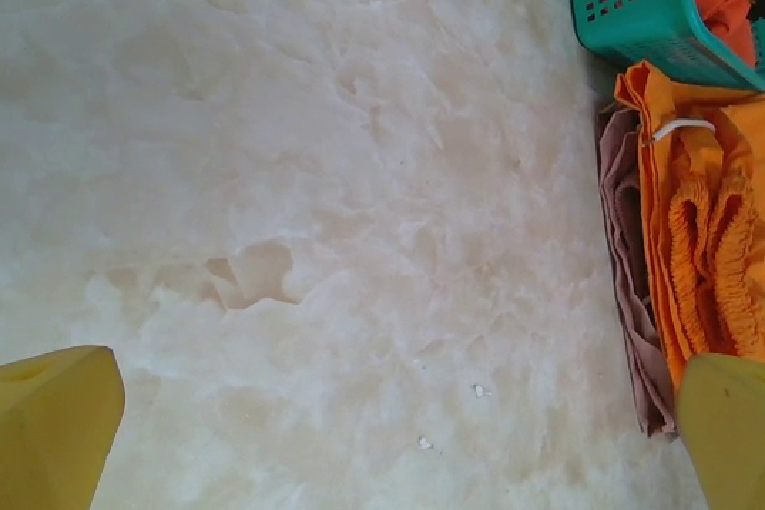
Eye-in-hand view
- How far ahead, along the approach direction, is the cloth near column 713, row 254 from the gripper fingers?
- about 298 millimetres
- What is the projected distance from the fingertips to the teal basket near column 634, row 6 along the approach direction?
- about 394 millimetres
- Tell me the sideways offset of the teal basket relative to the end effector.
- 189 millimetres right
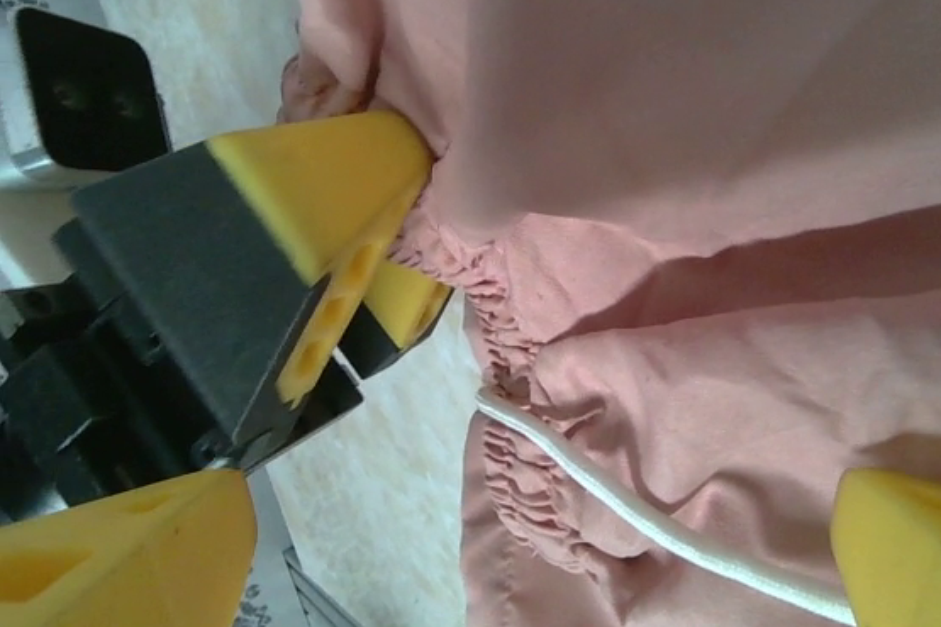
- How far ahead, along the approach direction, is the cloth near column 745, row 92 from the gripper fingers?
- about 33 millimetres
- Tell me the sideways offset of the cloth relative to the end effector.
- 31 millimetres right
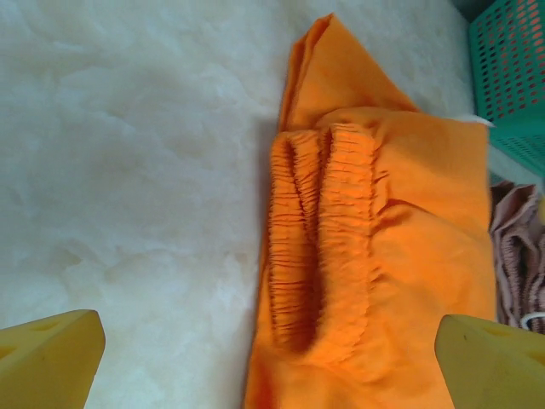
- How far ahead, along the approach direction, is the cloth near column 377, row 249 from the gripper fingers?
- about 122 millimetres
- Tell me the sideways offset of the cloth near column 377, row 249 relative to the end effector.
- 73 millimetres right
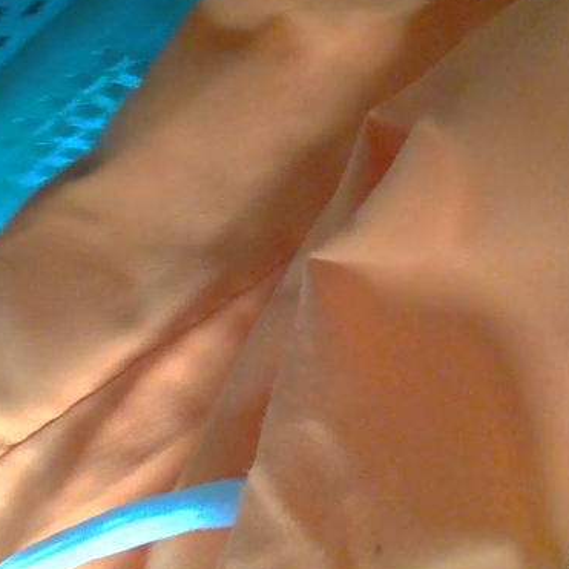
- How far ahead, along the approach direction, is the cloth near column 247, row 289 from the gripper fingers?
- about 32 millimetres
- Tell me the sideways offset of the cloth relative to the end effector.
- 5 millimetres left
